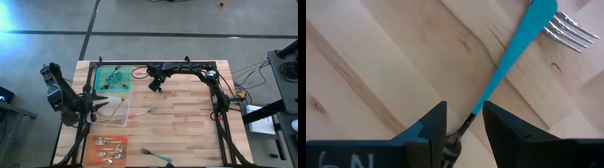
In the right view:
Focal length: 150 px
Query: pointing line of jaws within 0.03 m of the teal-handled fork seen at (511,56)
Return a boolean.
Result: False
